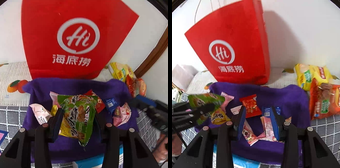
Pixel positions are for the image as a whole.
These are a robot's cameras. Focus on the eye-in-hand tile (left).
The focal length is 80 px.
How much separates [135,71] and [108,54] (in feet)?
1.701

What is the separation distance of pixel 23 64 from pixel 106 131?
33.0 cm

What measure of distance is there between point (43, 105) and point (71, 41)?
0.541 feet

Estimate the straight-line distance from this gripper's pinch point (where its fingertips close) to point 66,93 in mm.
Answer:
102

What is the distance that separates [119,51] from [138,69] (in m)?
0.325

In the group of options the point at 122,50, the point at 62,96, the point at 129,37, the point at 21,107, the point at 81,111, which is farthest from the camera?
the point at 122,50

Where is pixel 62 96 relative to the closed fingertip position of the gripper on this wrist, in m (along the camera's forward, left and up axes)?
(0.001, 0.024, 0.023)

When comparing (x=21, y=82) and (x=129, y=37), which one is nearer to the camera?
(x=21, y=82)

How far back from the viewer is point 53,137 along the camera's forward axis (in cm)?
5.8

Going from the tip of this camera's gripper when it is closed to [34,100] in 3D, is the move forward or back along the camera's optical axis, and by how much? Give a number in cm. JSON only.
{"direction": "forward", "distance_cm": 3.2}

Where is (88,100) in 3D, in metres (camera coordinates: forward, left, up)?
(0.099, -0.006, -0.021)

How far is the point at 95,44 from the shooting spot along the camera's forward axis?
0.158 m

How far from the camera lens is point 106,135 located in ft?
0.212

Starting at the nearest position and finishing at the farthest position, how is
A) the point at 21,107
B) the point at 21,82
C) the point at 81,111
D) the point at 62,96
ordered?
the point at 81,111 < the point at 62,96 < the point at 21,107 < the point at 21,82

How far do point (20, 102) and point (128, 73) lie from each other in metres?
0.441

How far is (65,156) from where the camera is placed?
12.3 cm

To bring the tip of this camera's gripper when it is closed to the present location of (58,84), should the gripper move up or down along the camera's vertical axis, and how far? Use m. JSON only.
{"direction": "up", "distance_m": 0.044}

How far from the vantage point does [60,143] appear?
0.468 ft

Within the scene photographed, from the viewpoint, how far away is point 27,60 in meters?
0.149

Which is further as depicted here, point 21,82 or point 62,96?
point 21,82

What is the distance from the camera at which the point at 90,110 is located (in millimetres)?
85

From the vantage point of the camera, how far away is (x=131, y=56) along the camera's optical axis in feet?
1.330

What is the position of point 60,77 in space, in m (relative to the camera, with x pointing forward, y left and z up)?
(0.228, 0.068, 0.019)

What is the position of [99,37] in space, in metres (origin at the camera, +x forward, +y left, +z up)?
(0.143, -0.034, 0.097)

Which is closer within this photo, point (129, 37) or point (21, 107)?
point (21, 107)

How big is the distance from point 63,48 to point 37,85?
0.112 meters

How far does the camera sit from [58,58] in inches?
6.75
